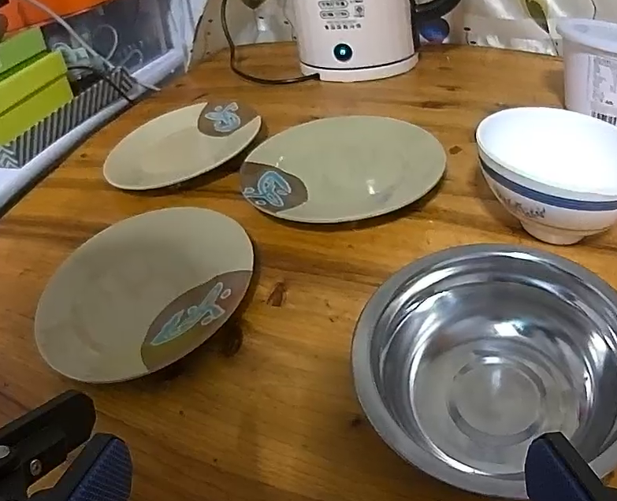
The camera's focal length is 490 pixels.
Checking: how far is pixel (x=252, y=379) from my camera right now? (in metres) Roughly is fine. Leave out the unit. 0.24
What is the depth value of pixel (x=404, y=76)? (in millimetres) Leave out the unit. 524
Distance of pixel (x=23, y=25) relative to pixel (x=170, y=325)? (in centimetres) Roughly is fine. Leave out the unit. 70
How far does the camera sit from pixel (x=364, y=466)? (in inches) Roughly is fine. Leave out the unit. 7
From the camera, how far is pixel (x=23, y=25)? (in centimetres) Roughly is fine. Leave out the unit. 65
